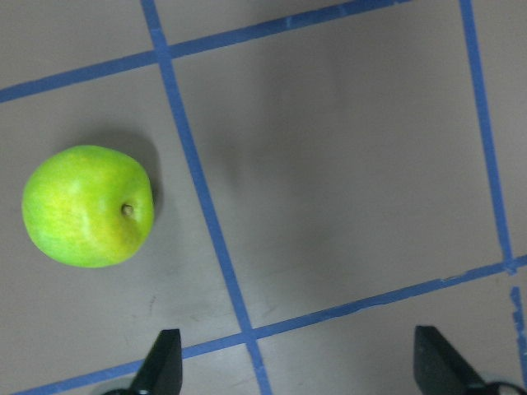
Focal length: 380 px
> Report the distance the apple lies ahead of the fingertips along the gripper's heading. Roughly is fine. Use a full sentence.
The approach-axis offset between the TCP and the apple is 8 cm.
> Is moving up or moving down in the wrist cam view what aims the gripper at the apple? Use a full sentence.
Seen from the hand camera, aiming at the apple calls for a shift up.
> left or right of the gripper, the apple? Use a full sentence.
Measured against the claw, the apple lies left.
